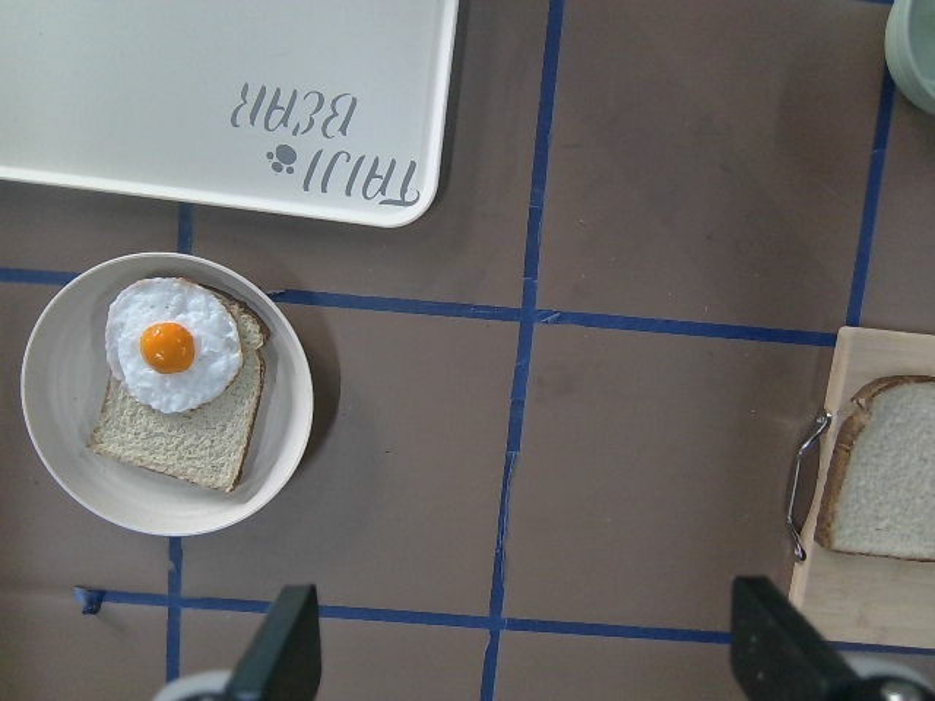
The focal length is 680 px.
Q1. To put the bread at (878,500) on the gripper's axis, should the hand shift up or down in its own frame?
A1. It's down in the gripper's frame.

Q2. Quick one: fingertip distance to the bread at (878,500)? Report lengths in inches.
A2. roughly 17.0 in

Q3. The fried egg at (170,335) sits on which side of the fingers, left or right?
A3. Left!

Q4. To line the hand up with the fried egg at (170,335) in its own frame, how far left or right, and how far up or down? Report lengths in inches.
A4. It's 8.3 in left and 1.4 in up.

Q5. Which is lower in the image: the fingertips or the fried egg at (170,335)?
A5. In the image, the fingertips appear lower than the fried egg at (170,335).

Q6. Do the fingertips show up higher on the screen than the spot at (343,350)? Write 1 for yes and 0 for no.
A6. 0.

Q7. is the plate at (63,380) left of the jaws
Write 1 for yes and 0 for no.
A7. 1

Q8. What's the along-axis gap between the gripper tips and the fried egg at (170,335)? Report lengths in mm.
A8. About 295 mm, forward only.

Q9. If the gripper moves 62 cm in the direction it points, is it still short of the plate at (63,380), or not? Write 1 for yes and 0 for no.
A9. 0

